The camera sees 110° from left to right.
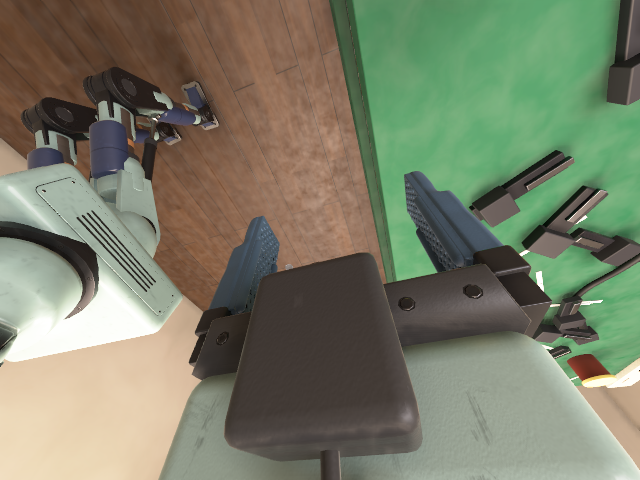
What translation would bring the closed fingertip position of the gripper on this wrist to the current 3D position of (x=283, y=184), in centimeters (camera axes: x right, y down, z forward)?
(-19.3, -25.9, 97.4)

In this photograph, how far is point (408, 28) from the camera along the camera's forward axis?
242mm

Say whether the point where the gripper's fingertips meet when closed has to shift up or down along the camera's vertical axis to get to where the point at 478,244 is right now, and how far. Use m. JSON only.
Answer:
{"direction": "down", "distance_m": 0.021}

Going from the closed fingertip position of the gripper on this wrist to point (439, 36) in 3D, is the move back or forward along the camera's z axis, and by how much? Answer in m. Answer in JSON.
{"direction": "forward", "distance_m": 0.090}

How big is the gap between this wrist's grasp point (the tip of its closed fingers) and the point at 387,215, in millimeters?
263

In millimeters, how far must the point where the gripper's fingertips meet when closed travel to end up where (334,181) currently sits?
1007

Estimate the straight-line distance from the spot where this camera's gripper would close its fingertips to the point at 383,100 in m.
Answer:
0.21

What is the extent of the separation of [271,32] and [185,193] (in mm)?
801

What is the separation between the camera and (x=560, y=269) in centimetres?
49.2

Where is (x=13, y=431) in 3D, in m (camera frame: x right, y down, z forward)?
(-1.114, 0.696, 0.821)

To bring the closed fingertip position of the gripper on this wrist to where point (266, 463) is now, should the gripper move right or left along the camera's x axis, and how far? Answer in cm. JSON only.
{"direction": "left", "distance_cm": 2.2}

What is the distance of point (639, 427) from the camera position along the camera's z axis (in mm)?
1716

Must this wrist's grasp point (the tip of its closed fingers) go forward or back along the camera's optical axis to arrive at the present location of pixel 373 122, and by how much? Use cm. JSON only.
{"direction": "forward", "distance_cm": 14.3}

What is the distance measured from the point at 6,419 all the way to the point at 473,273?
152.9cm

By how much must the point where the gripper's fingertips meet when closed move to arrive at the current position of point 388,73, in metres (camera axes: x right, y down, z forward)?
(0.070, -0.178, 0.110)

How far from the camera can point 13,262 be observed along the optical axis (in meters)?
0.26

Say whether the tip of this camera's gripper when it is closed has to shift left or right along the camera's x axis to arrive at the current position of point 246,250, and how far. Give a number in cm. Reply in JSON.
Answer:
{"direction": "left", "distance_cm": 5.3}

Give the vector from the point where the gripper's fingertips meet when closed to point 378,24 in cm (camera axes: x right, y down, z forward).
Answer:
(5.2, -21.0, 8.3)

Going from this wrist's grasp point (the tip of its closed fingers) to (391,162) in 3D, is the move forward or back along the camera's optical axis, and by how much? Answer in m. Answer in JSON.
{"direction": "forward", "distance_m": 0.178}

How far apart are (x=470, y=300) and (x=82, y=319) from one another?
1.859 ft
